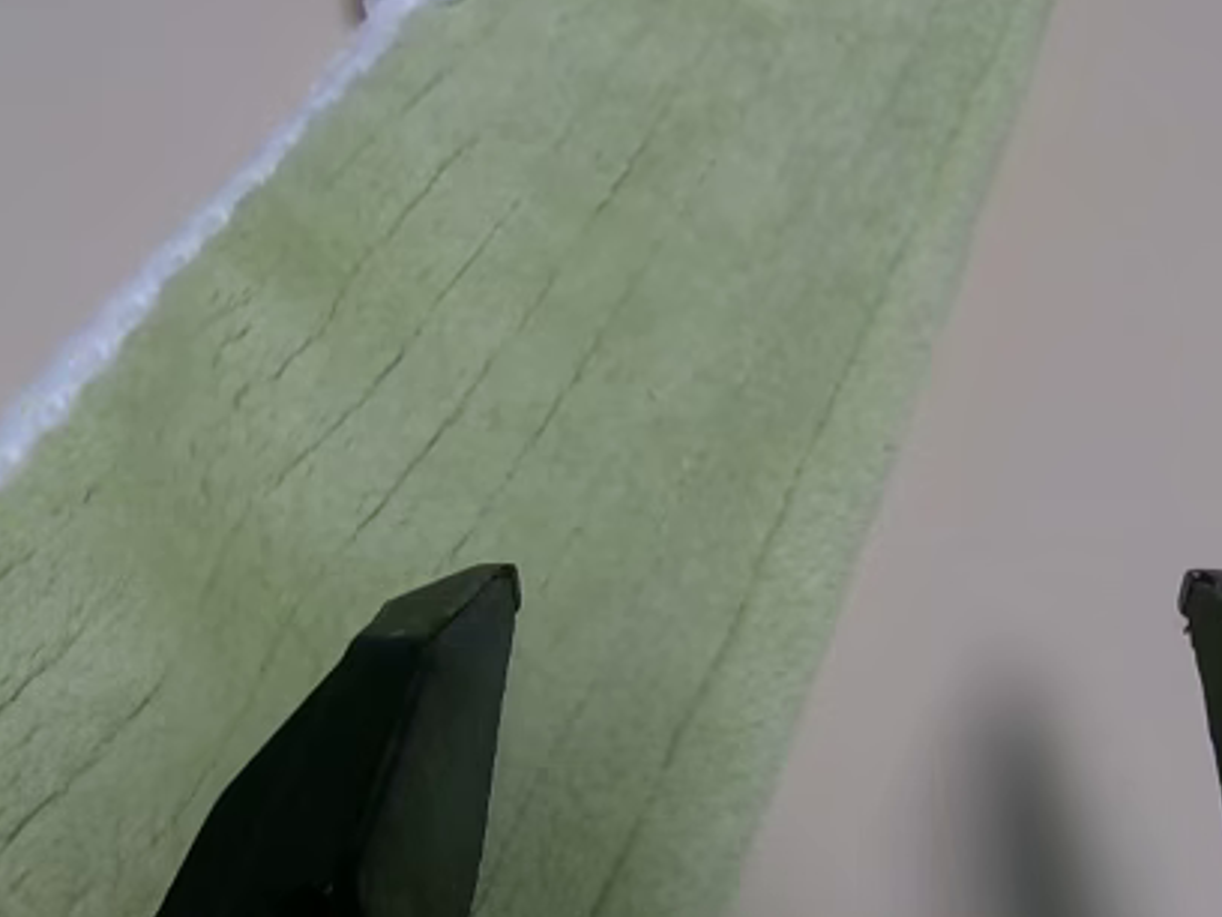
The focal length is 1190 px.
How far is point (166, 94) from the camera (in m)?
0.201
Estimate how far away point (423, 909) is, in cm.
8.8
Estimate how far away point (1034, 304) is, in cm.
19.8
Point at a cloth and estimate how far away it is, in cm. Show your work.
Pixel: (531, 361)
Endpoints: (116, 356), (833, 620)
Apparent size = sqrt((833 - 116)^2 + (620 - 356)^2) = 764 px
Physical size: about 10.9 cm
Depth = focal length * physical size / apparent size = 1190 * 10.9 / 764 = 17.0 cm
